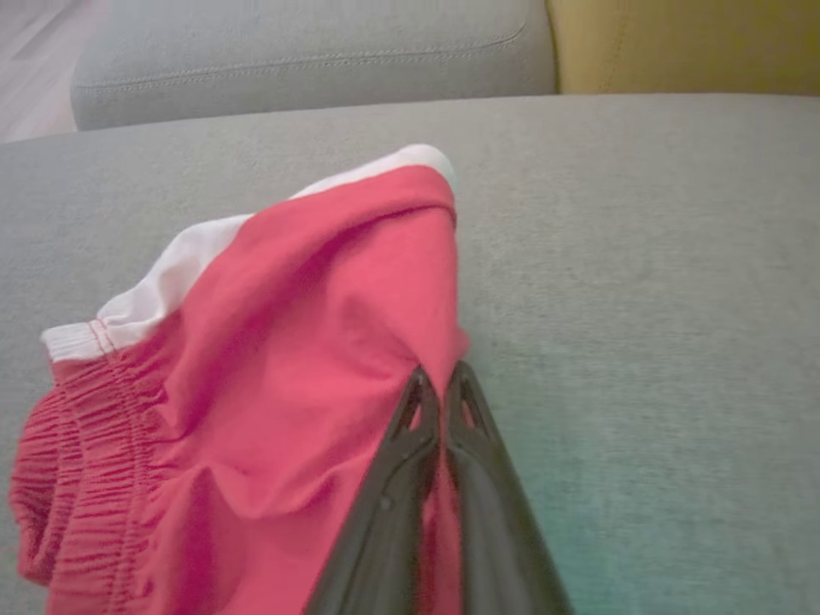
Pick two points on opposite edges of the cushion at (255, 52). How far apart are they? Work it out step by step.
Real size ≈ 51.8 cm
Edge pixels: (77, 67), (548, 30)
Size in the image = √((548 - 77)² + (67 - 30)²) = 472 px
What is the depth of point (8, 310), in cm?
21.4
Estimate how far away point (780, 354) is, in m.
0.169
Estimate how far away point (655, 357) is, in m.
0.172
